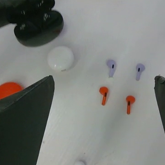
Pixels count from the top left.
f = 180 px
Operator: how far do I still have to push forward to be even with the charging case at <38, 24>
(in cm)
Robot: 4.8 centimetres
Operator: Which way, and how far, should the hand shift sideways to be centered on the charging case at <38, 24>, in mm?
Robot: 61 millimetres to the left
